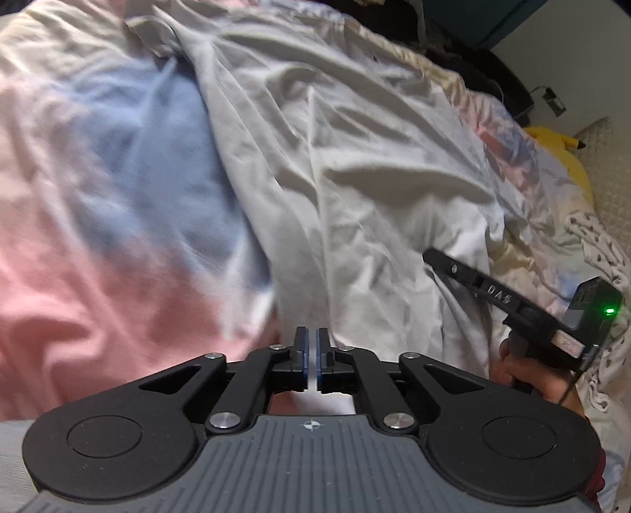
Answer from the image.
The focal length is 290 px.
Depth reading at the white collared shirt at (375, 166)? [cm] Roughly is fine. 28
Depth reading at the pastel bedspread at (99, 196)? [cm] Roughly is fine. 16
Depth reading at the spot at (345, 247)? [cm] Roughly is fine. 23
Depth reading at the spot at (426, 81)? [cm] Roughly is fine. 46
Depth reading at the spot at (148, 469)? [cm] Roughly is fine. 4
Depth reading at the spot at (287, 112)? [cm] Roughly is fine. 27
Give the range difference of the spot at (372, 113) relative to the spot at (65, 195). [cm] Roughly is fine. 20
What depth does the camera see the spot at (381, 100) at? [cm] Roughly is fine. 38
